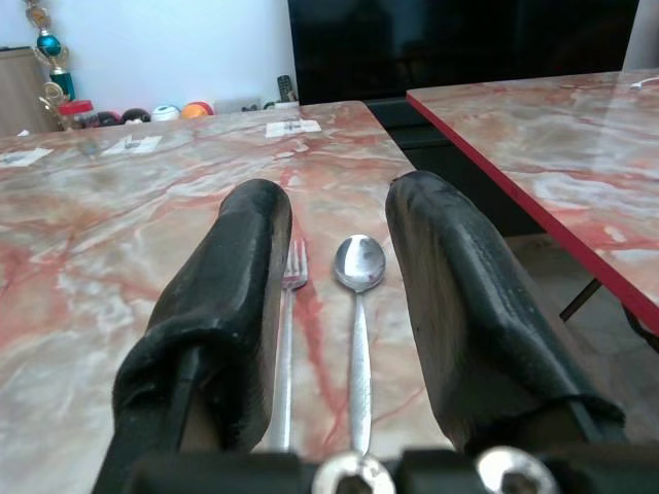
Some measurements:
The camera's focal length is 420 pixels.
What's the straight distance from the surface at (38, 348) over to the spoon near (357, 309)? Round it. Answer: 22 cm
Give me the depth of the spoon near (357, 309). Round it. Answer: 29 cm
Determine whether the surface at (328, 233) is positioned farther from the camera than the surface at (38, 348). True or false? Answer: true
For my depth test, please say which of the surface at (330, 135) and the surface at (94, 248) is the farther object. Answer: the surface at (330, 135)
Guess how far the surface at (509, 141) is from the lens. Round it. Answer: 56 cm
